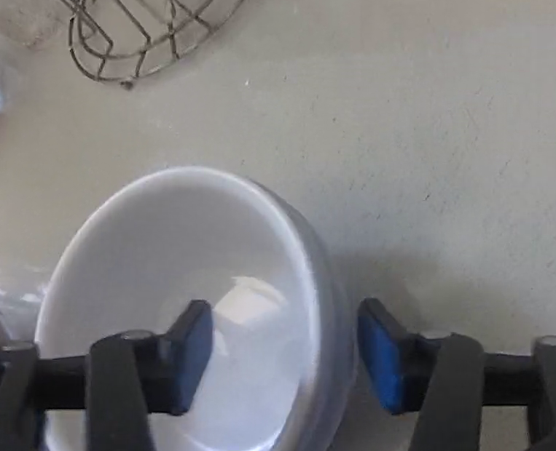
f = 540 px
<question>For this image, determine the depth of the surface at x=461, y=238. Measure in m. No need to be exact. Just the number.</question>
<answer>0.19</answer>
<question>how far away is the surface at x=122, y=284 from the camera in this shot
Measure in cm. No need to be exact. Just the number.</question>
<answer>18</answer>
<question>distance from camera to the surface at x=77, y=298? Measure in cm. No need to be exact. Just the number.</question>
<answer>18</answer>
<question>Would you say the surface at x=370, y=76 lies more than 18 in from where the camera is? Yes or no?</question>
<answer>No.</answer>
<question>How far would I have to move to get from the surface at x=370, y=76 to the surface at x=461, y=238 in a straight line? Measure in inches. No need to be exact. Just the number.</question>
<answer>3</answer>
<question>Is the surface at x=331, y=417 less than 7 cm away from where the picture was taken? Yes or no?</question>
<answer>No.</answer>
